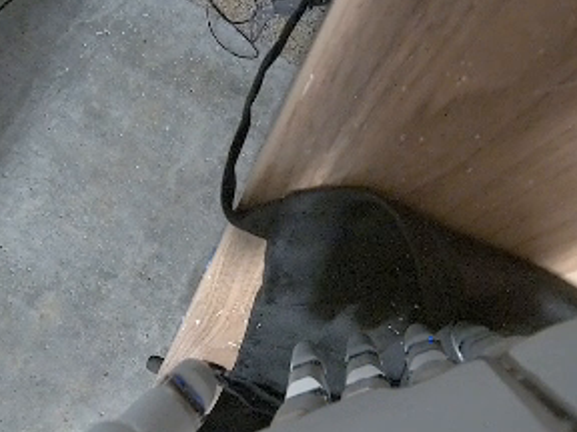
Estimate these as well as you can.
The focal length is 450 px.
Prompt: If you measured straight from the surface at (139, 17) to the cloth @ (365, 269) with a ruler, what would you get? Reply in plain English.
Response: From the surface at (139, 17) to the cloth @ (365, 269) it is 109.7 cm.

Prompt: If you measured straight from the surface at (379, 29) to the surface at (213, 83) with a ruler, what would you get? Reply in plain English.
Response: From the surface at (379, 29) to the surface at (213, 83) it is 102.4 cm.

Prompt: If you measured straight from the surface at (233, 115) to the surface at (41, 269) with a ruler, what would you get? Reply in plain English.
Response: From the surface at (233, 115) to the surface at (41, 269) it is 51.3 cm.

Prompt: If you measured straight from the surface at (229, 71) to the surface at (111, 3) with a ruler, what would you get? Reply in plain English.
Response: From the surface at (229, 71) to the surface at (111, 3) it is 28.9 cm.

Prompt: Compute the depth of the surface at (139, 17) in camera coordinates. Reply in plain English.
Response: From the look of it, the surface at (139, 17) is 108.9 cm from the camera.

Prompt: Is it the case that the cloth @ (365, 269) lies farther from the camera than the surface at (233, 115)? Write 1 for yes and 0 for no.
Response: 0

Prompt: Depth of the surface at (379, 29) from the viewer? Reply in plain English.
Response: The distance from the camera to the surface at (379, 29) is 10.9 cm.

